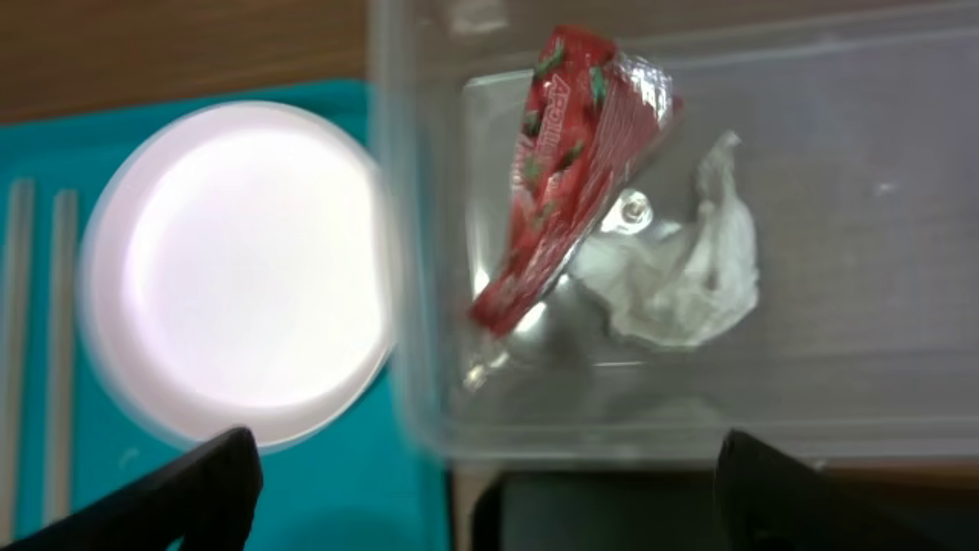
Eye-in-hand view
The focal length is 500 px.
Q: Rejecting the object shown lower in the frame, which of the red wrapper near [600, 107] or the chopstick near [66, 199] would be chosen?
A: The red wrapper
Q: Which direction, right or left from the camera's perspective, does the red wrapper near [600, 107] travel if someone pushes it directly away from the chopstick near [66, 199]?
A: Right
Q: Dragging the large white plate near [236, 300] to the right in the image: away from the centre or toward the centre?
A: Toward the centre
